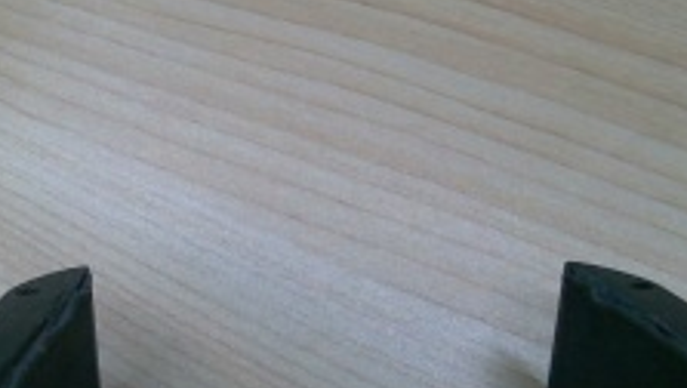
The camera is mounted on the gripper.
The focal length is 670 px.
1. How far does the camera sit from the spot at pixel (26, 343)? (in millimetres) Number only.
65
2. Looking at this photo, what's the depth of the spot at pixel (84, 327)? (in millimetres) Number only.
78
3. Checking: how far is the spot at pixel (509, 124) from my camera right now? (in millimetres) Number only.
139
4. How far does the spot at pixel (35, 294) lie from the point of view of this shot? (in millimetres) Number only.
76
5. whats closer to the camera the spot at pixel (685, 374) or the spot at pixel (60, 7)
spot at pixel (685, 374)
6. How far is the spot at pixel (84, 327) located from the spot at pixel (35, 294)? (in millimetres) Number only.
7
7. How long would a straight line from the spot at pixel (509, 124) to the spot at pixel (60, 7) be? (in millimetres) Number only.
100
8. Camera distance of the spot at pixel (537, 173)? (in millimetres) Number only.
132
